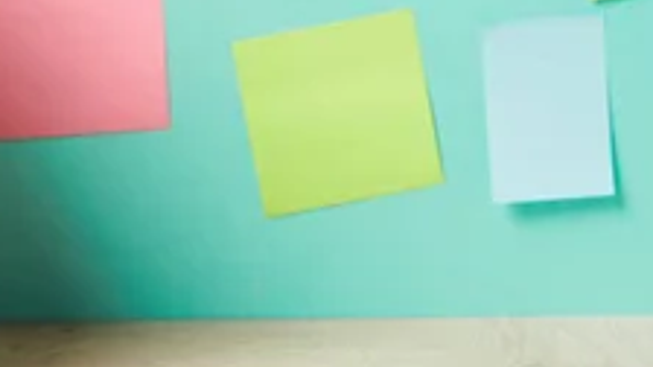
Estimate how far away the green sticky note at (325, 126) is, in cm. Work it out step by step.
Opposite edges: (247, 131), (429, 94)
Actual size: about 10.3 cm
Apparent size = sqrt((429 - 247)^2 + (131 - 94)^2) = 186 px
Focal length: about 1970 px
Distance from the camera = focal length * actual size / apparent size = 1970 * 10.3 / 186 = 109.1 cm
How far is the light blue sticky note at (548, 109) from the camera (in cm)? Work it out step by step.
Opposite edges: (550, 16), (548, 202)
Actual size: about 10.3 cm
Apparent size = sqrt((550 - 548)^2 + (202 - 16)^2) = 186 px
Distance from the camera = focal length * actual size / apparent size = 1970 * 10.3 / 186 = 109.1 cm
